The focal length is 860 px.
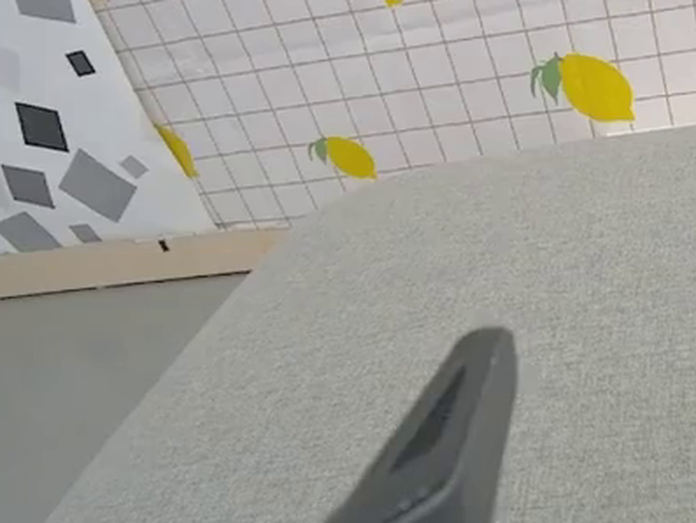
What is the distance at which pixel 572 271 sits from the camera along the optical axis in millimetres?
373

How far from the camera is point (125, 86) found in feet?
4.085

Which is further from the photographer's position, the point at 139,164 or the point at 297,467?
the point at 139,164

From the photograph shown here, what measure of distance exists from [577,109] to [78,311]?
0.856 metres

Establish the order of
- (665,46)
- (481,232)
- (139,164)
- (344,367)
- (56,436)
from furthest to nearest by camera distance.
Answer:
1. (139,164)
2. (56,436)
3. (665,46)
4. (481,232)
5. (344,367)

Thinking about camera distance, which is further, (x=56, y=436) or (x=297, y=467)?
(x=56, y=436)

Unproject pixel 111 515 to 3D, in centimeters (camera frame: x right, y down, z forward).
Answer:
(-8.8, 10.0, 37.7)

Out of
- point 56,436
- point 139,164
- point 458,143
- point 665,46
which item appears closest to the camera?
point 665,46

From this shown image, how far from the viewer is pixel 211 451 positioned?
0.379 m

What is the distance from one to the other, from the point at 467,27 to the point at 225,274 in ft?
1.810

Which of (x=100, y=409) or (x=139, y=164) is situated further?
(x=139, y=164)

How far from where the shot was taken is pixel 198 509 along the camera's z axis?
1.150 ft

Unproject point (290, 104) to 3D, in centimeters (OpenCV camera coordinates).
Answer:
(-6.6, -19.8, 117.0)

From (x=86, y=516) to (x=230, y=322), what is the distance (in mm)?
126

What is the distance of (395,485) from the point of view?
0.272 ft

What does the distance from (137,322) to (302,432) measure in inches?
41.82

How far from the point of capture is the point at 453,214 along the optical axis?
0.475 meters

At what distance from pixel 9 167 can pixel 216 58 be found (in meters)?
0.396

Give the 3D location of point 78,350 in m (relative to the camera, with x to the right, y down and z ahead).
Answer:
(-0.361, 0.126, 1.383)

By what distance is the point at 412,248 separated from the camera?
0.459m

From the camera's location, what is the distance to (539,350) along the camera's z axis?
0.334 m

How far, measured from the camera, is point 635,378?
0.295 metres

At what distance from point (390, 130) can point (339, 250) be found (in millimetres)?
666
